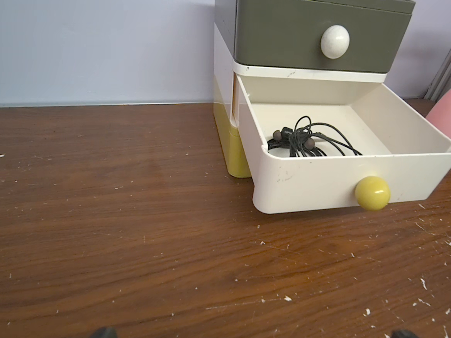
To be in line with the knob seen at (x=335, y=39), the fingertips should slide 0.077 metres to the right.
Along the tool axis, the knob seen at (x=335, y=39) sits beyond the tool tip by 0.238 metres.
According to the wrist camera, the knob seen at (x=335, y=39) sits relative to the claw's center line at 0.094 metres up.
